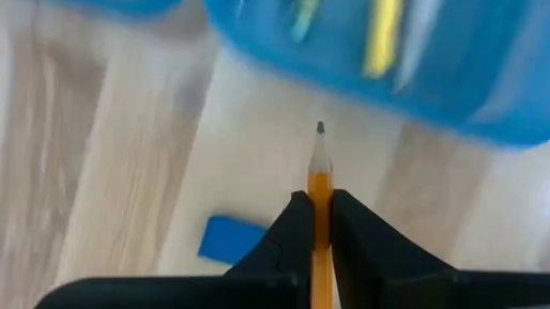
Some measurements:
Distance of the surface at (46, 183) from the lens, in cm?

Close to 15.9 centimetres.

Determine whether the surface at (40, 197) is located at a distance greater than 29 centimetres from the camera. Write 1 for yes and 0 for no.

0

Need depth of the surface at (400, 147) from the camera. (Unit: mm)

Around 160 millimetres.

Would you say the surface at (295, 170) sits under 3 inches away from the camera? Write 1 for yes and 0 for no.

0

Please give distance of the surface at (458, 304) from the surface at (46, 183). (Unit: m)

They're about 0.174 metres apart.

